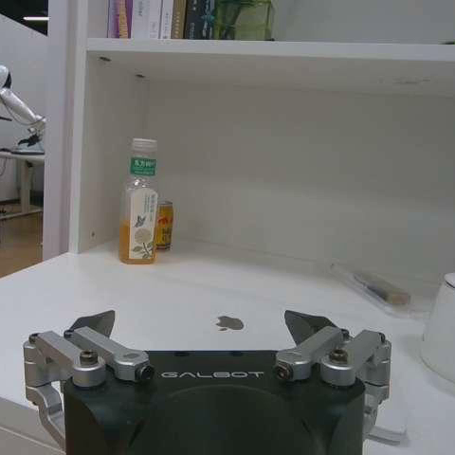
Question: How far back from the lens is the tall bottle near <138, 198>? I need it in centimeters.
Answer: Estimated at 59.2 centimeters.

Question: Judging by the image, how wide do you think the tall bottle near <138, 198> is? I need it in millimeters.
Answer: roughly 57 millimeters

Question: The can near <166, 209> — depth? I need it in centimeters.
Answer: It's 68.9 centimeters away.

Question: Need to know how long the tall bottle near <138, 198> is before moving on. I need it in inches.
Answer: Around 8.0 inches, longest side.

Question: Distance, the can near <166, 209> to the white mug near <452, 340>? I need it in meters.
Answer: ~0.464 meters

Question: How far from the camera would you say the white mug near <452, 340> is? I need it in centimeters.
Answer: Roughly 36.3 centimeters.

